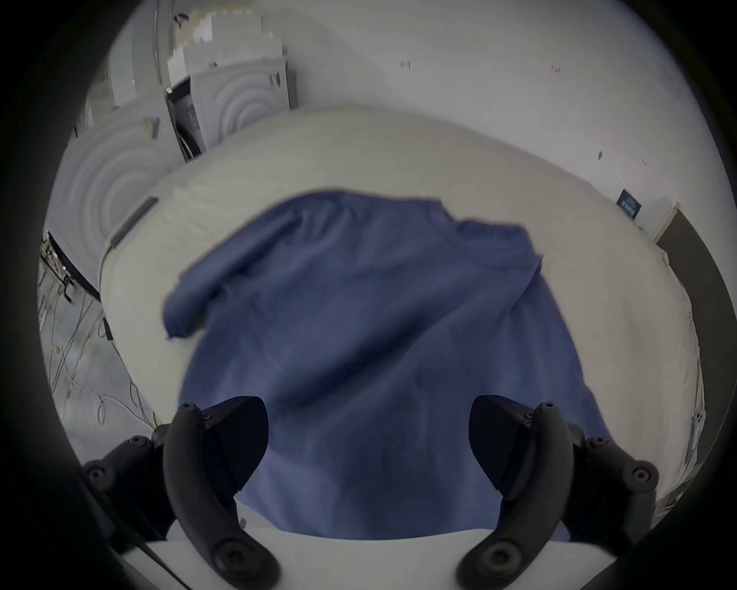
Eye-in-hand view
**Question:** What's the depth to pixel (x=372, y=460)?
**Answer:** 11.1 cm

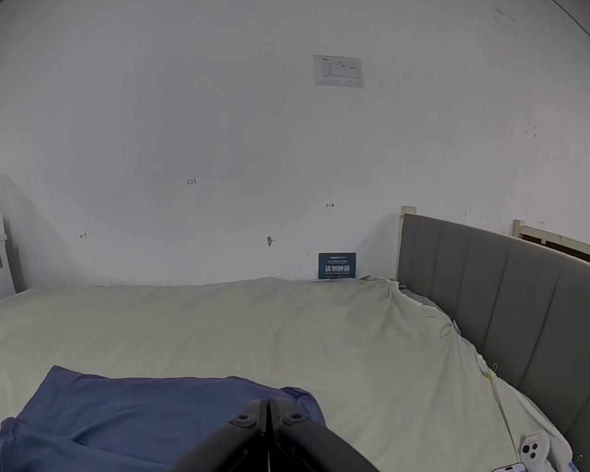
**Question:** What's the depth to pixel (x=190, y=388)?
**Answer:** 43.4 cm

